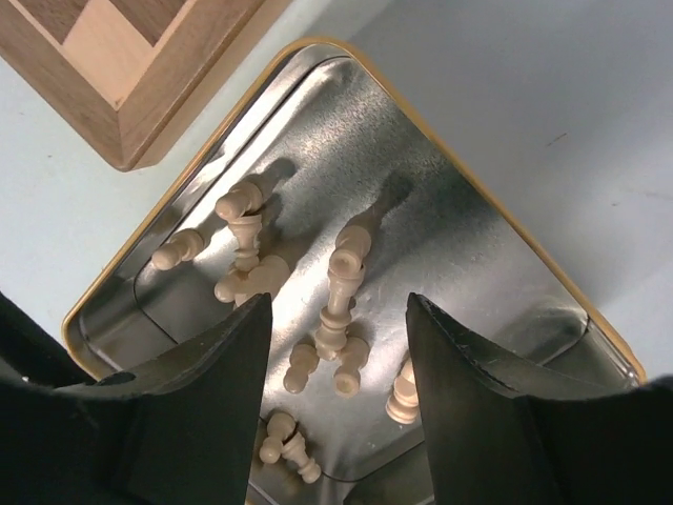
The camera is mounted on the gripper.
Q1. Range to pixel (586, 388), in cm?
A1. approximately 6.8 centimeters

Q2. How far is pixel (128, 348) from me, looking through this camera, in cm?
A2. approximately 21.2 centimeters

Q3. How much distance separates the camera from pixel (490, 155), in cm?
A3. approximately 18.3 centimeters

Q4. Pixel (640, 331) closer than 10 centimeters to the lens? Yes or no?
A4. no

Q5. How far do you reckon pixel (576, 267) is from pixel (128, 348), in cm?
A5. approximately 22.7 centimeters

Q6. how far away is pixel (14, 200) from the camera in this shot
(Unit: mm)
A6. approximately 231 millimeters

